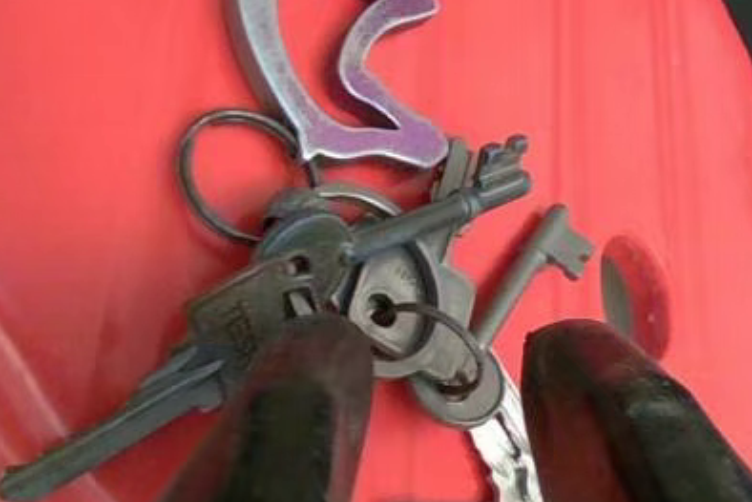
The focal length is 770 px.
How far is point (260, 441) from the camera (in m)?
0.07
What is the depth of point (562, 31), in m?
0.19
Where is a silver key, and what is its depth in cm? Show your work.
Location: (245, 313)
Edge pixels: (57, 488), (300, 267)
Size in pixels = sqrt((300 - 57)^2 + (488 - 267)^2) = 328 px
Actual size: about 4.4 cm
Depth = focal length * actual size / size in pixels = 770 * 4.4 / 328 = 10.3 cm
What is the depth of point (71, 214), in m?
0.11
